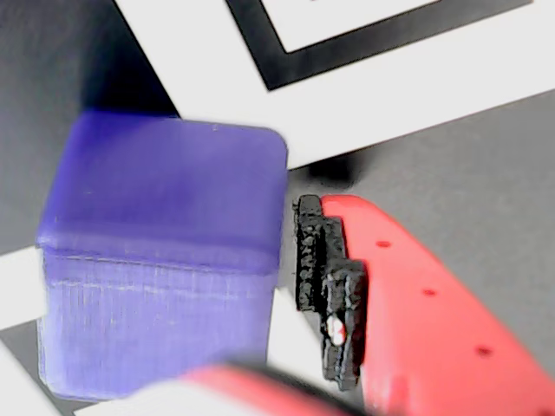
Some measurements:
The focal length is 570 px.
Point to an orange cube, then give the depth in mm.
I'd need a view that shows the orange cube, and this one doesn't.

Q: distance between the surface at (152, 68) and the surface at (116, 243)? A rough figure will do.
41 mm.

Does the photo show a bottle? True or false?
False.

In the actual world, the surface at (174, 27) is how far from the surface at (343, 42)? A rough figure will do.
35 mm.

